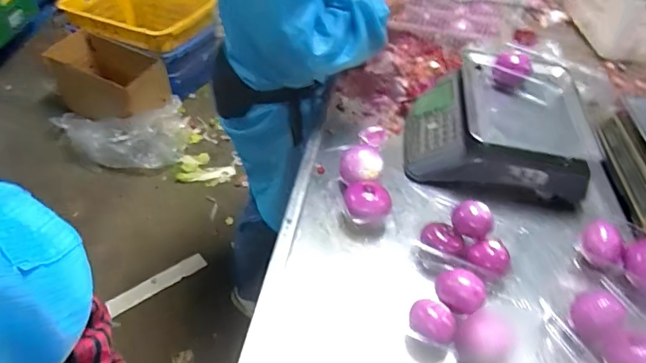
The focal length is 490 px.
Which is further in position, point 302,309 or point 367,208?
point 367,208

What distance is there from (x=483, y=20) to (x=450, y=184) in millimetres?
530

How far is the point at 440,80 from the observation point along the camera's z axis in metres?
1.089

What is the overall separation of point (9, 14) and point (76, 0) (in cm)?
29.0

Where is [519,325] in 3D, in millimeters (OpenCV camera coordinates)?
(289, 211, 724)

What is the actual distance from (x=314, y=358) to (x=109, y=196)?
1.254m

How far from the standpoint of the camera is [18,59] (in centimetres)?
195.3

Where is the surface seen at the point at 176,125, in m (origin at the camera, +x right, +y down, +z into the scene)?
(-0.555, -0.212, 1.872)

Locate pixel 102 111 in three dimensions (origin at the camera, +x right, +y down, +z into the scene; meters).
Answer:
(-0.835, -0.264, 1.870)

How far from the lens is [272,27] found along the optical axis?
0.854m

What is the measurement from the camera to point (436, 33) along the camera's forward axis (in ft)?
4.069

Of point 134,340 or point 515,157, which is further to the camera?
point 134,340

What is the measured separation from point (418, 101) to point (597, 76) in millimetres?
483

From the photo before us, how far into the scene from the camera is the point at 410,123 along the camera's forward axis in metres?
1.032

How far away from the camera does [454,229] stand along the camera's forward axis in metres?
0.796

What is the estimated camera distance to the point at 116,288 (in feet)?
4.931

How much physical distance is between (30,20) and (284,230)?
1.803m

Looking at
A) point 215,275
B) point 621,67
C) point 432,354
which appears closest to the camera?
point 432,354

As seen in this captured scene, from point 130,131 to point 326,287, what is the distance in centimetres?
121.7

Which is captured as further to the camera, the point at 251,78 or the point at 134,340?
the point at 134,340

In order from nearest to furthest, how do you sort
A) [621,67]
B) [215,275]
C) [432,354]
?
1. [432,354]
2. [621,67]
3. [215,275]

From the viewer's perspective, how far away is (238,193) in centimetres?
179.0

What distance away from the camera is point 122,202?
170.4 centimetres
